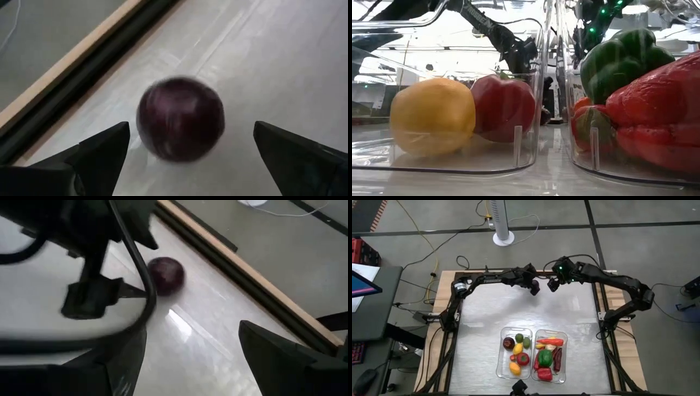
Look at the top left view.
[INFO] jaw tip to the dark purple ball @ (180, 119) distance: 1.2 centimetres
